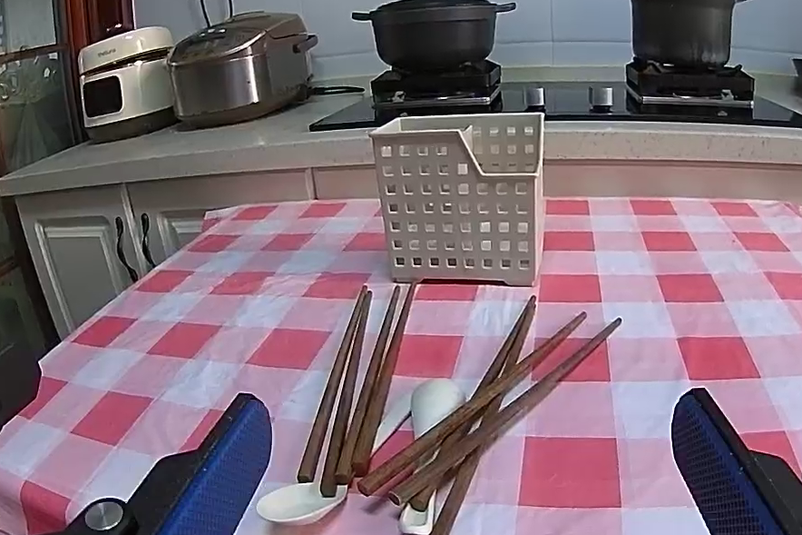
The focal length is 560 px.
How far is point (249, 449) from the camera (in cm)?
10.2
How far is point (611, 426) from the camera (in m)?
0.332
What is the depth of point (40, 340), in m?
1.182
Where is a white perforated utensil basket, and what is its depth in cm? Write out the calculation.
Pixel: (461, 183)
Opposite edges: (380, 198), (542, 198)
Apparent span = 542 - 380 = 162 px
Actual span ≈ 14.7 cm
Distance from the camera = focal length × actual span / apparent span = 560 × 14.7 / 162 = 50.8 cm
